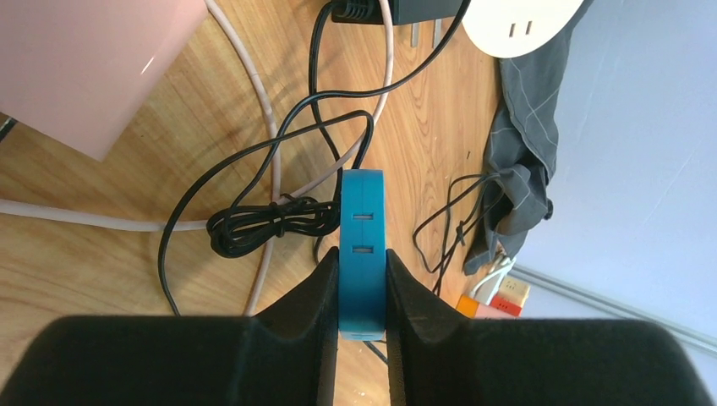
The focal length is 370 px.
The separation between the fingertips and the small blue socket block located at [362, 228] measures 2.3 cm.
